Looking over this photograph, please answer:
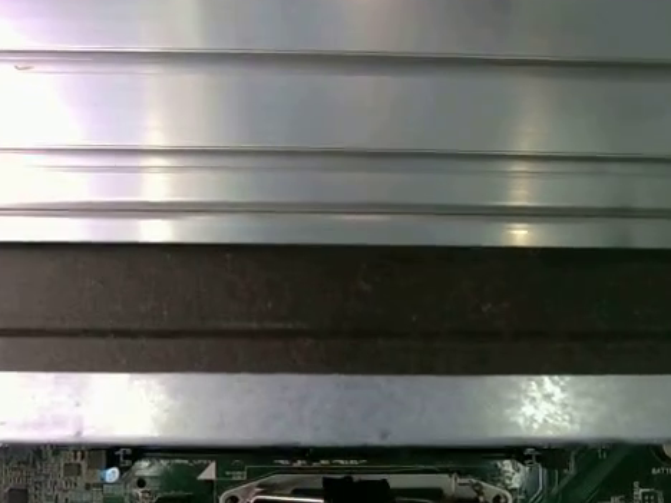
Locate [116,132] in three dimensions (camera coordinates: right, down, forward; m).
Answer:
(-0.085, -0.046, 0.221)

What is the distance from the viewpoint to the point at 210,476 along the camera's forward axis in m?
0.192

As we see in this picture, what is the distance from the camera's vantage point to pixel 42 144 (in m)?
0.220

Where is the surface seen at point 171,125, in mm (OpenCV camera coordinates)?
(-64, -49, 221)

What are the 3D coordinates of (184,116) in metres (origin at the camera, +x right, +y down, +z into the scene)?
(-0.059, -0.052, 0.222)

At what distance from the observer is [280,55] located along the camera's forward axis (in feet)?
0.738

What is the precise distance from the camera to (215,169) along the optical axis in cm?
22.6

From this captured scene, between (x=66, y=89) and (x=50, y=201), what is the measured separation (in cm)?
4.4

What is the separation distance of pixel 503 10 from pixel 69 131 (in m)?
0.176

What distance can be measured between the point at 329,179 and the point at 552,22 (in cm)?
10.7

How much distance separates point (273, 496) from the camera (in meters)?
0.190

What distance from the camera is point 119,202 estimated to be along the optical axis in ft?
0.730

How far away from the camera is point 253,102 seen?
0.733ft

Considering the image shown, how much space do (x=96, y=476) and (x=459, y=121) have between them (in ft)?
0.615

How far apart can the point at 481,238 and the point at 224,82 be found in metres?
0.117

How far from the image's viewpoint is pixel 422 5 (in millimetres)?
227

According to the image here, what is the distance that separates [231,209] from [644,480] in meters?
0.183

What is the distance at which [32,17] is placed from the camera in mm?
219
